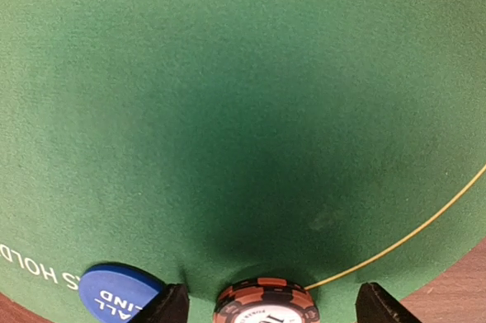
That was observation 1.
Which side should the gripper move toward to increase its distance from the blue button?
right
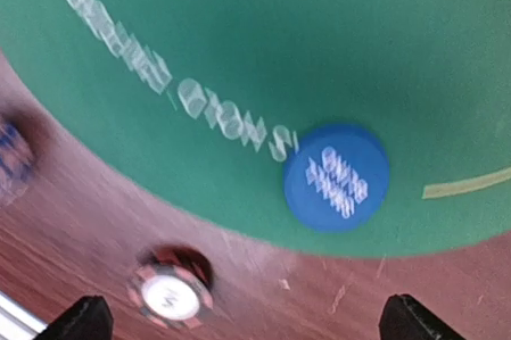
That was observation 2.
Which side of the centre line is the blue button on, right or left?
right
